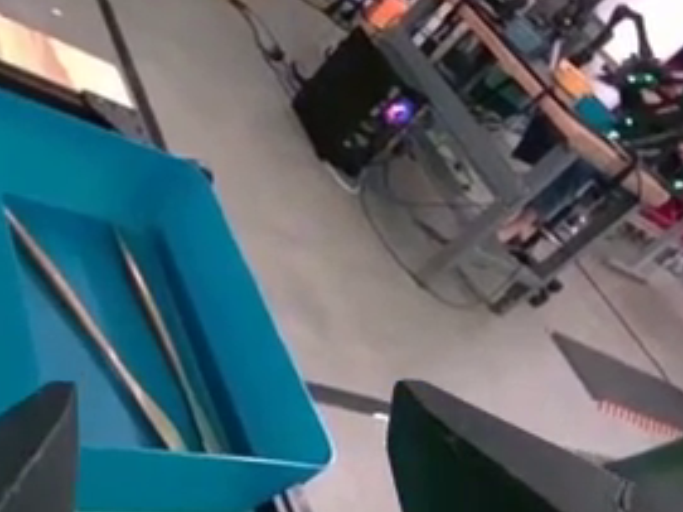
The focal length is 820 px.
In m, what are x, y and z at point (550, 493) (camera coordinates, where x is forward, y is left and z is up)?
(0.079, -0.018, -0.022)

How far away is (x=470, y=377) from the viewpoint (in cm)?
309.5

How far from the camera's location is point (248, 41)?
411.5cm

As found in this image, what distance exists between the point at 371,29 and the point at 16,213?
3.35 meters

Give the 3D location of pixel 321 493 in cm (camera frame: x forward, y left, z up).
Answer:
(197.3, 5.3, -56.9)

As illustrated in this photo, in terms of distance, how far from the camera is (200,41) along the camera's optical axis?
12.012 ft

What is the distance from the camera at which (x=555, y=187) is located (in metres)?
3.46

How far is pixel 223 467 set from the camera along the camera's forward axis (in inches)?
15.34

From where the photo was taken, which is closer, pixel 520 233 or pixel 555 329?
pixel 520 233

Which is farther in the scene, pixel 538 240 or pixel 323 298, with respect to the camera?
pixel 538 240

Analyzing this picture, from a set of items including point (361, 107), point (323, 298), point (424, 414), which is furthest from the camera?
point (361, 107)

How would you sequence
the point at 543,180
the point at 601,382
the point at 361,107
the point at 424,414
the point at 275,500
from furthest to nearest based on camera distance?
1. the point at 601,382
2. the point at 361,107
3. the point at 543,180
4. the point at 275,500
5. the point at 424,414

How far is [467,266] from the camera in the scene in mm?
3795

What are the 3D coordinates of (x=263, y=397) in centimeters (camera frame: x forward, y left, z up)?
(50.2, 4.9, -8.7)

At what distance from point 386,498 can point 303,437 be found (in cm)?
178.5

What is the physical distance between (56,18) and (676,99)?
2293mm

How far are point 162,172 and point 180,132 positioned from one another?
7.744 ft

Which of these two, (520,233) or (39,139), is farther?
(520,233)

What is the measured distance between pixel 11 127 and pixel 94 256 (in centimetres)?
10.4

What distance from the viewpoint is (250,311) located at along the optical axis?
1.747 ft

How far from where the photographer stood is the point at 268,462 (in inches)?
15.89

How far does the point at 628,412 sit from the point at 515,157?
136.3 cm

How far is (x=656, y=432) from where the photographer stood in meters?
4.09
